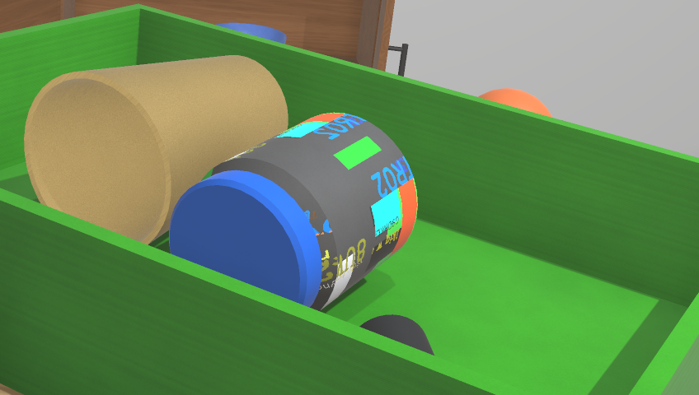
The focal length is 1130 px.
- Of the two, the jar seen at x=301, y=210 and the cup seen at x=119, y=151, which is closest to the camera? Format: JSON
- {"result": "jar"}
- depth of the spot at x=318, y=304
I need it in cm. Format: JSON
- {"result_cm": 46.4}
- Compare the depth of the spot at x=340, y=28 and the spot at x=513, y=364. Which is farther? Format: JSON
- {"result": "spot at x=340, y=28"}
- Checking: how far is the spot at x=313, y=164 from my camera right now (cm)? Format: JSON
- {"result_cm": 46.3}
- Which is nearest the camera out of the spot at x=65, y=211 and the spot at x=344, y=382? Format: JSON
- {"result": "spot at x=344, y=382"}
